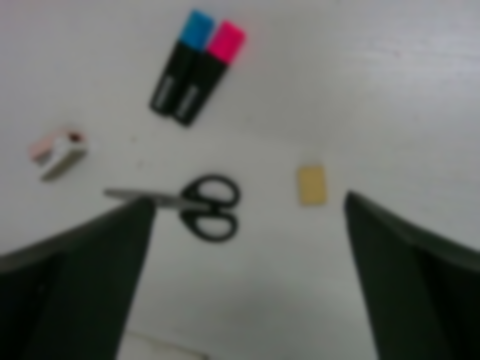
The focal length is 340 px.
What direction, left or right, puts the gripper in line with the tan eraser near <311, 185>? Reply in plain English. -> That's right.
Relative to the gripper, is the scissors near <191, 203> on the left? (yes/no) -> Yes
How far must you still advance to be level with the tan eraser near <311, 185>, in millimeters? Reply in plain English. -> About 88 mm.
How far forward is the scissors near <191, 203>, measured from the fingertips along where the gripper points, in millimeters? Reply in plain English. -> 97 mm from the fingertips.
